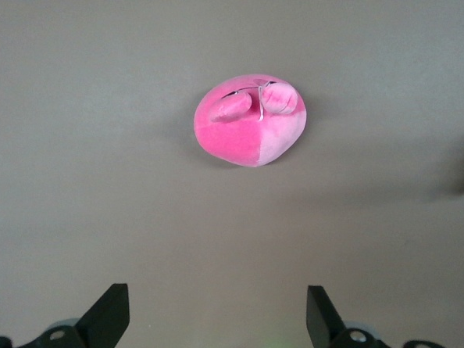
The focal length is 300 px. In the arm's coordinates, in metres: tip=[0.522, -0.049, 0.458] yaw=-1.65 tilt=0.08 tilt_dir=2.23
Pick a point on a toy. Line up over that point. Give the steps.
Toy: at (250, 119)
Where the gripper would land: (245, 190)
Offset right in the picture ≈ 0.014 m
Offset up in the picture ≈ 0.124 m
Picture right, in the arm's axes = (cos(yaw), sin(yaw)) = (cos(-1.65), sin(-1.65)) = (-0.079, -0.997)
Picture up, in the arm's axes = (-sin(yaw), cos(yaw)) = (0.997, -0.079)
Move = offset right × picture right + offset up × picture up = 0.014 × (-0.079, -0.997) + 0.124 × (0.997, -0.079) = (0.123, -0.024) m
New position = tip + move = (0.522, -0.049) + (0.123, -0.024) = (0.645, -0.073) m
Length of the move = √(0.123² + (-0.024)²) = 0.125 m
Lined up before moving (within 0.02 m)? 0.125 ≥ 0.02, so no
